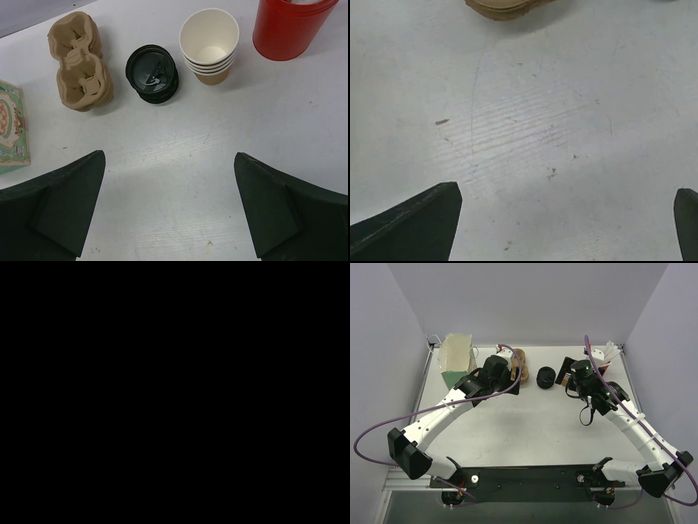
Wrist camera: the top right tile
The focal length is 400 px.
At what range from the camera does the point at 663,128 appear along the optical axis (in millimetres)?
376

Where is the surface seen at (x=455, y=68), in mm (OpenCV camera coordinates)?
(-63, -57, 388)

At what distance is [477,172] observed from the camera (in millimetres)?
381

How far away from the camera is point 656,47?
382mm

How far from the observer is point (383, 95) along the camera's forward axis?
0.389 m

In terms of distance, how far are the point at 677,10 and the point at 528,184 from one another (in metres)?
0.224

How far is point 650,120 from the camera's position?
1.238ft

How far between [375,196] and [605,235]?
0.712 ft

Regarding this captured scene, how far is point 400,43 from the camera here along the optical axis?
39.2cm

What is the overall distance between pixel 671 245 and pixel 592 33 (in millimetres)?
219

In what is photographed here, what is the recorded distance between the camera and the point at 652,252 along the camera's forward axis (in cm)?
36.9

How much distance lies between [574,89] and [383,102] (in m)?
0.176

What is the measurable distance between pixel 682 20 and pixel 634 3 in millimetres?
51

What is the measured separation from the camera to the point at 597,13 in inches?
15.20

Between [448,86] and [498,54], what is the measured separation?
5.6 centimetres

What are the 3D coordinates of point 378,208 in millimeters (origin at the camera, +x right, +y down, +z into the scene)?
(-131, 72, 383)

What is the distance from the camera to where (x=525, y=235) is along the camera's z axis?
1.231ft

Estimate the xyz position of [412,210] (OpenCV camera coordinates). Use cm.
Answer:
(-3.1, 2.3, 11.8)
